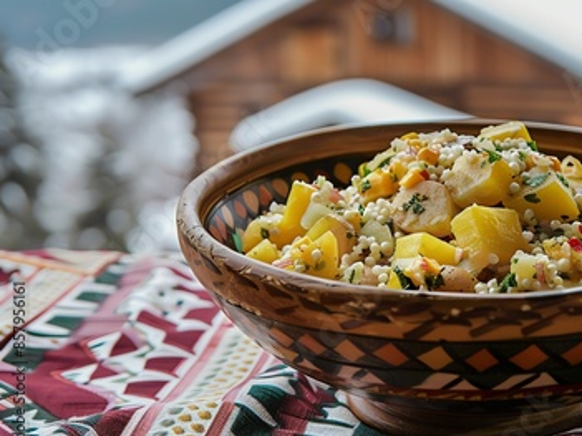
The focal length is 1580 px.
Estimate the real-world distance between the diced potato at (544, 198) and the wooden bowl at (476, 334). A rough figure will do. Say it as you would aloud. Twelve centimetres
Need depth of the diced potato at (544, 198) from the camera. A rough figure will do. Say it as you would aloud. Seventy-seven centimetres
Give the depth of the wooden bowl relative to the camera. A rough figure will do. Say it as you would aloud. Sixty-seven centimetres
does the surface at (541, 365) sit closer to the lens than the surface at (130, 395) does Yep
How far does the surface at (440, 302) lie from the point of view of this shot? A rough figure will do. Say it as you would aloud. Sixty-seven centimetres
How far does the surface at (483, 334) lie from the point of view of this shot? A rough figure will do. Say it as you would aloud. Sixty-seven centimetres
